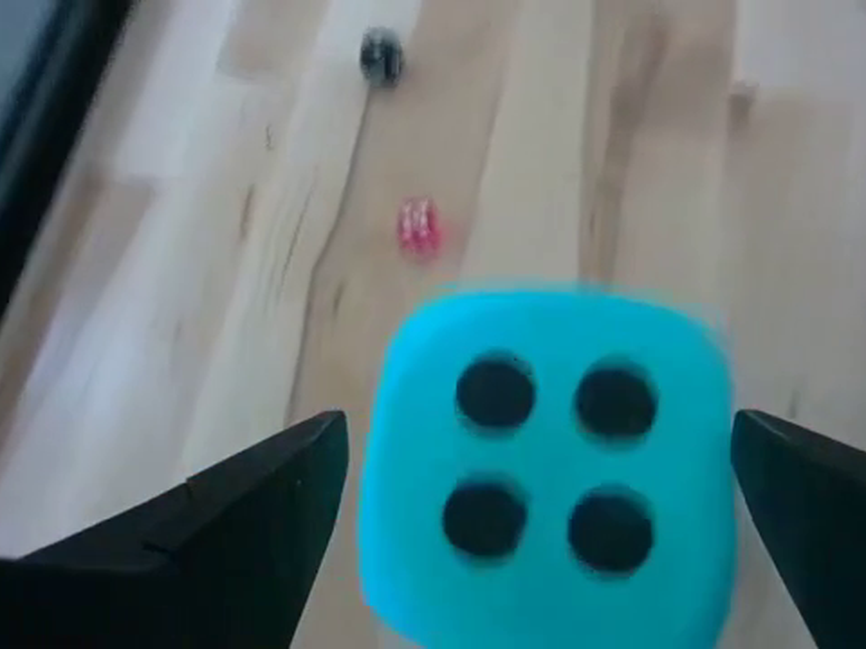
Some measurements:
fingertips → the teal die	1.8 cm
